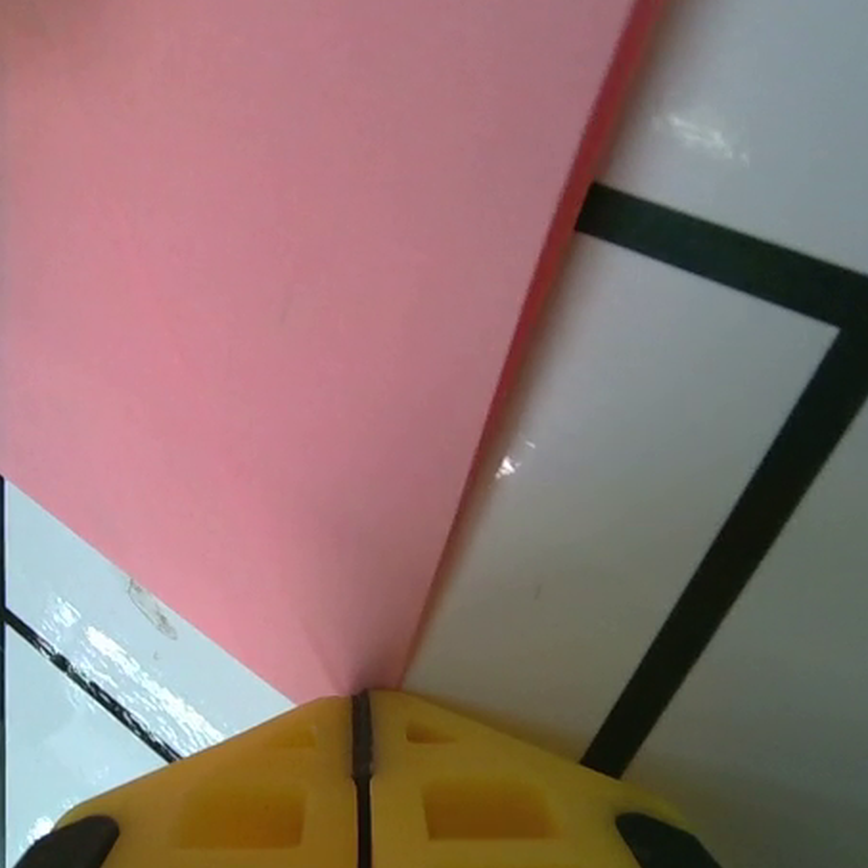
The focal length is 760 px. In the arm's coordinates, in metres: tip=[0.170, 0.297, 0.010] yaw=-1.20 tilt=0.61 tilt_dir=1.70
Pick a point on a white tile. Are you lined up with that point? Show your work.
White tile: pixel (805, 742)
Where the gripper would land if it went straight down: (372, 729)
Error right in the image: about 0.045 m
Error up in the image: about 0.018 m
Image right, in the arm's axes = (cos(yaw), sin(yaw)) = (cos(-1.20), sin(-1.20)) = (0.362, -0.932)
Image up, in the arm's axes = (-sin(yaw), cos(yaw)) = (0.932, 0.362)
Move = error right * image right + error up * image up = 0.045 * (0.362, -0.932) + 0.018 * (0.932, 0.362) = (0.033, -0.035) m
Target = tip + move = (0.170, 0.297) + (0.033, -0.035) = (0.203, 0.262) m
Distance to move = sqrt(0.033^2 + (-0.035)^2) = 0.048 m
Lined up (within 0.02 m)? 0.048 >= 0.02, so no
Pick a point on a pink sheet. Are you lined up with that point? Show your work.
Pink sheet: pixel (244, 230)
Where the gripper would land if it went straight down: (372, 729)
Error right in the image: about -0.013 m
Error up in the image: about 0.060 m
Image right, in the arm's axes = (cos(yaw), sin(yaw)) = (cos(-1.20), sin(-1.20)) = (0.362, -0.932)
Image up, in the arm's axes = (-sin(yaw), cos(yaw)) = (0.932, 0.362)
Move = error right * image right + error up * image up = -0.013 * (0.362, -0.932) + 0.060 * (0.932, 0.362) = (0.051, 0.034) m
Target = tip + move = (0.170, 0.297) + (0.051, 0.034) = (0.221, 0.331) m
Distance to move = sqrt(0.051^2 + 0.034^2) = 0.061 m
Lined up (within 0.02 m)? 0.061 >= 0.02, so no
